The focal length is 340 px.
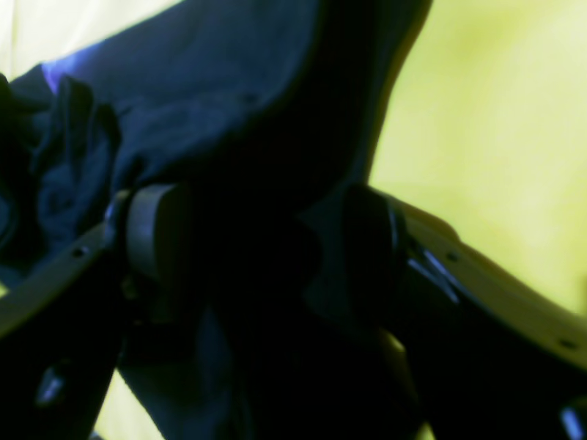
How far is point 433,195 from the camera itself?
11.8cm

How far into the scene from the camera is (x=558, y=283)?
10.1 centimetres

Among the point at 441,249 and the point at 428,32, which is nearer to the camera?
the point at 441,249

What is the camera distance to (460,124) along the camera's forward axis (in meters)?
0.12

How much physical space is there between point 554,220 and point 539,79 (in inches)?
1.65

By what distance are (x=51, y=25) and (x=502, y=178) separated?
344 mm

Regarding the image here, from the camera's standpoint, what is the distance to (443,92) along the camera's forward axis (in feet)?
0.39

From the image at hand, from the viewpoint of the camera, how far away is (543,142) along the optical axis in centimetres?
10.5

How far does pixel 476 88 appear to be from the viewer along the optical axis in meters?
0.11

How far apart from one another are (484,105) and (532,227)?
4.1 cm

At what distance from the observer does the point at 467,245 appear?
0.11 m

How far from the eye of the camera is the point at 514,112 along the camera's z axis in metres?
0.11

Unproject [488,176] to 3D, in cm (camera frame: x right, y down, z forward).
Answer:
(6.1, -1.4, 11.1)

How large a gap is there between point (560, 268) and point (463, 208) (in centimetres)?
3.0

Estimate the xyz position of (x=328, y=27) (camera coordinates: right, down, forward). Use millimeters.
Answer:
(11, -66, 116)

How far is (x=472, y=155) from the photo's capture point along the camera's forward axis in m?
0.11

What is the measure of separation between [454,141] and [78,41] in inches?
10.67

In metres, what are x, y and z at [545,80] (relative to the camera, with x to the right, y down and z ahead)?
(0.074, -0.041, 0.105)

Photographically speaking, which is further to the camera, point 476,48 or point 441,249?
point 476,48

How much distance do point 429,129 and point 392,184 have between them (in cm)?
2.2
